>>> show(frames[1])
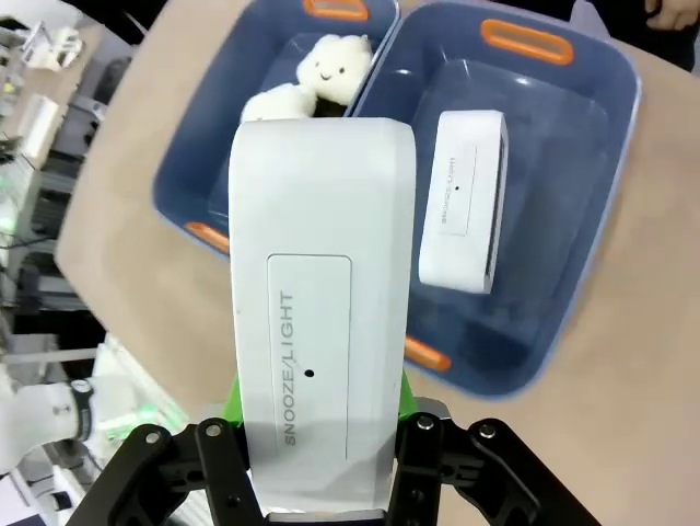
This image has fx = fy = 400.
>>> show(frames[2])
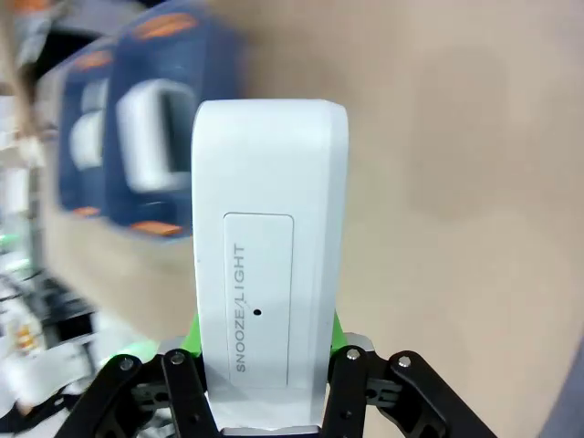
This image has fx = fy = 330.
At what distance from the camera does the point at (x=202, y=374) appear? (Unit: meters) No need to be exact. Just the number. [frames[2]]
0.11

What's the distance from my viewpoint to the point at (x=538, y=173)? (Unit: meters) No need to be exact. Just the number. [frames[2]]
0.24

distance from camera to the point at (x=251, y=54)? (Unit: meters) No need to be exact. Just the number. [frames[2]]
0.36

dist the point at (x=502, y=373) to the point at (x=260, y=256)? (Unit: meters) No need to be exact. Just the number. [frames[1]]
0.25

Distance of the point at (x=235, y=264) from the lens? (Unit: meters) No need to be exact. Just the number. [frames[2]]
0.10

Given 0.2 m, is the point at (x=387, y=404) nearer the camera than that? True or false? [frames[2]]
true

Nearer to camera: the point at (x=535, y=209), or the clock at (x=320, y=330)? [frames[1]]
clock at (x=320, y=330)

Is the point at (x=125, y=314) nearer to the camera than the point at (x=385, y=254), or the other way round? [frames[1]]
point at (x=385, y=254)

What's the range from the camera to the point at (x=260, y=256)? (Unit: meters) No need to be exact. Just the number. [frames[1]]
0.09

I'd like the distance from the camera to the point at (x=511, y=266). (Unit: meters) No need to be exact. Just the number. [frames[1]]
0.32

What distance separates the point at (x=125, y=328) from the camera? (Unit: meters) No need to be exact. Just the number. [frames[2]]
0.58

